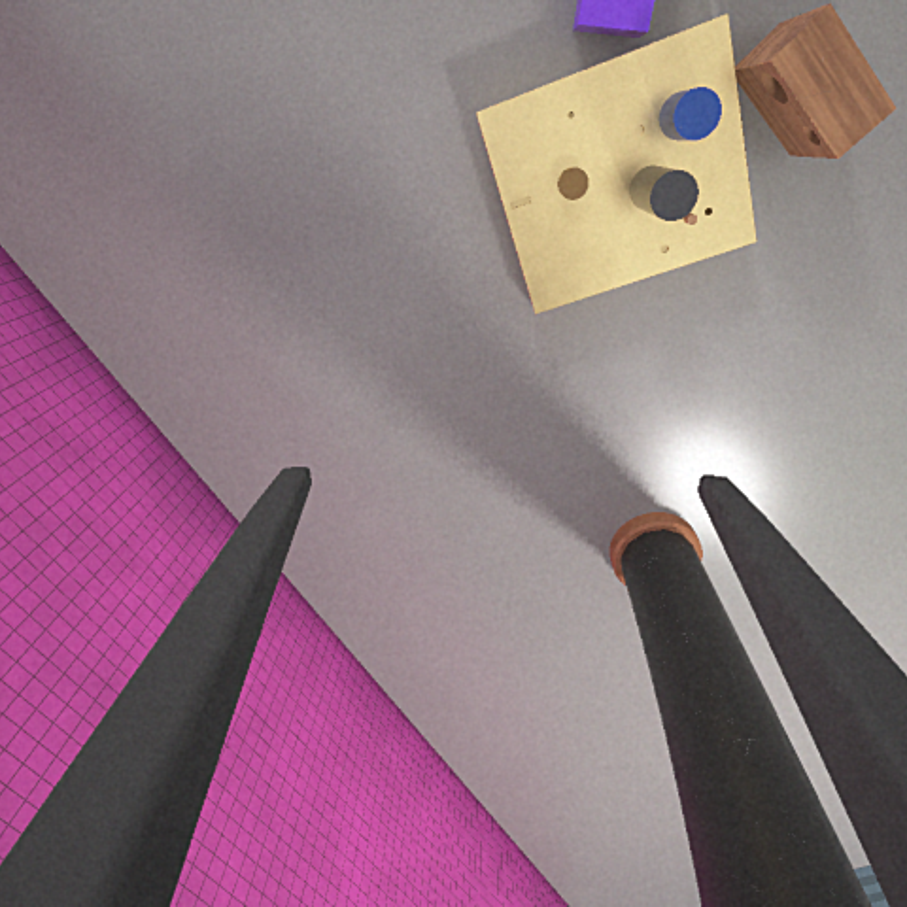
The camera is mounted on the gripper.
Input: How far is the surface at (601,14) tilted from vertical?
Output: 90 deg.
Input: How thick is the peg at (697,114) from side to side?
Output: 31mm.
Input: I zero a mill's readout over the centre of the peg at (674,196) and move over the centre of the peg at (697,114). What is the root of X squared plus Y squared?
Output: 49mm.
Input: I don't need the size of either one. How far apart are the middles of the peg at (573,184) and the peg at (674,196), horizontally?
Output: 58mm.
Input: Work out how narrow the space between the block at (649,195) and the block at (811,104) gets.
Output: 6mm.
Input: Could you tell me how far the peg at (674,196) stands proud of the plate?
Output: 66mm.
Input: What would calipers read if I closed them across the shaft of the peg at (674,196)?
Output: 31mm.
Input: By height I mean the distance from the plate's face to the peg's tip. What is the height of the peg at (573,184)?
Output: 8mm.
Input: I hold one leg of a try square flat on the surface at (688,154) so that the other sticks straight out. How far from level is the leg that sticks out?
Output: 90 deg.
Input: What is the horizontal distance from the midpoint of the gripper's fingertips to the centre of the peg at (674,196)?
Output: 121mm.
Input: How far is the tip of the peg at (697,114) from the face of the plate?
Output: 39mm.
